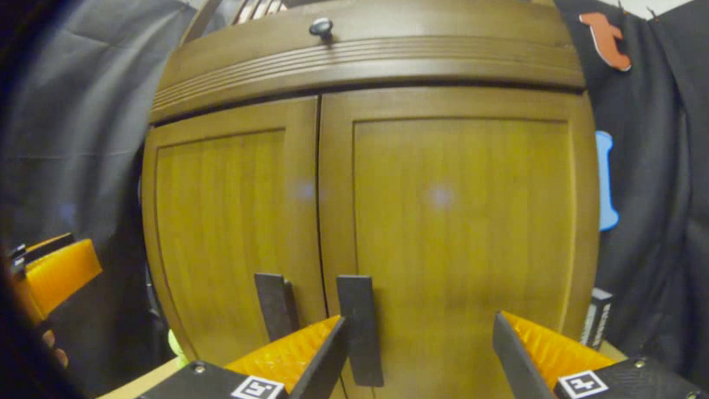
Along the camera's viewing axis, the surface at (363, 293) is 24.0 centimetres out.
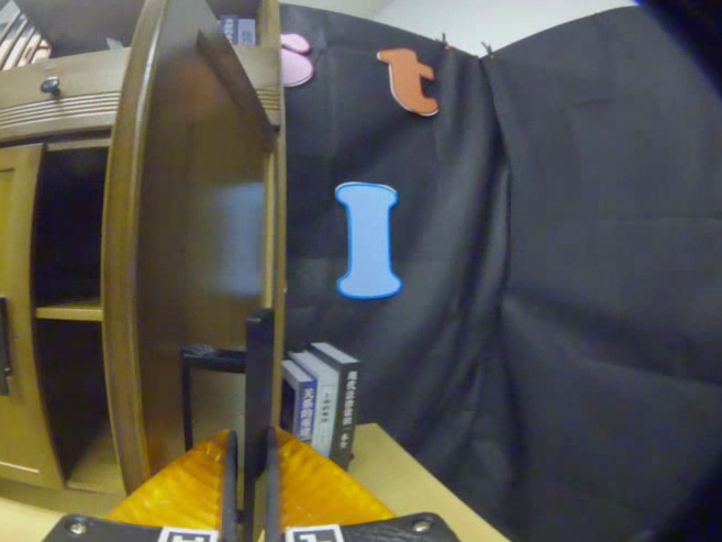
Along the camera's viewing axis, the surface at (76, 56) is 26.9 centimetres out.
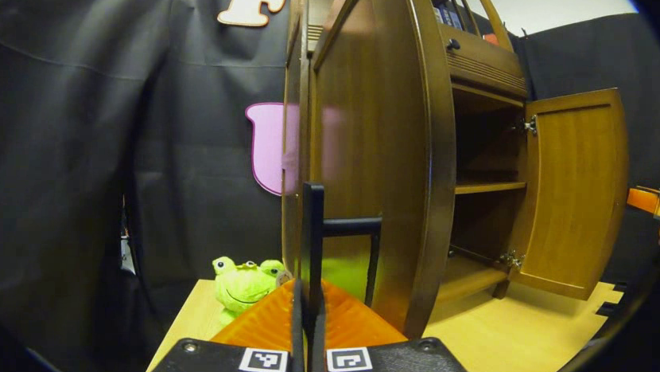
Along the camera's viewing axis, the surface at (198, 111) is 52.2 centimetres out.
